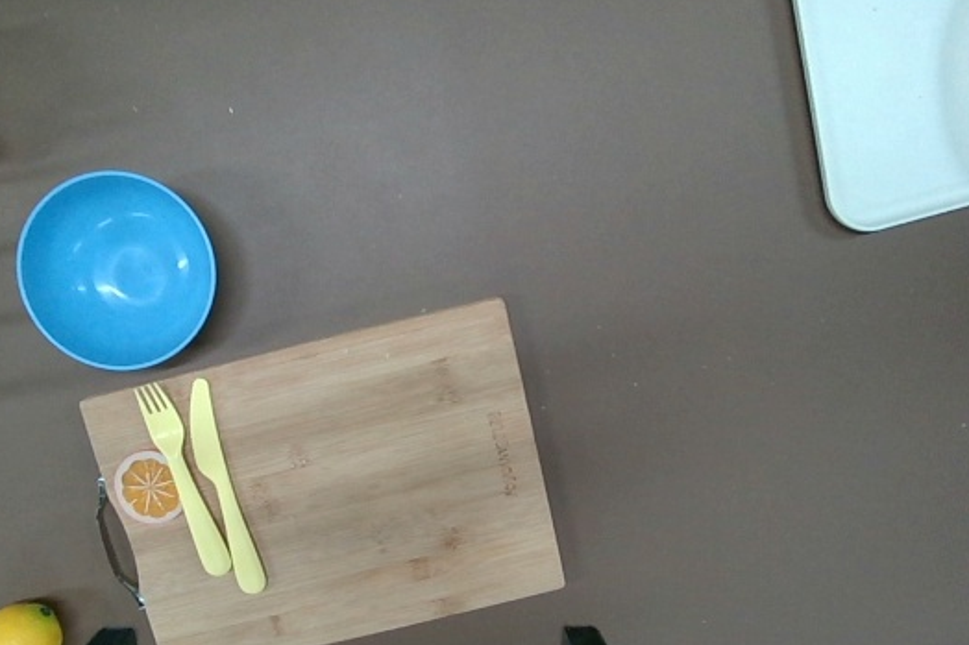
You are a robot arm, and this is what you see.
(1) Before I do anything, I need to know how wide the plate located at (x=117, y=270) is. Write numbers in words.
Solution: Thirteen centimetres
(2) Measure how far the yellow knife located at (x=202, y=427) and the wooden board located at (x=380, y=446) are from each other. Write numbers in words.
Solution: Thirteen centimetres
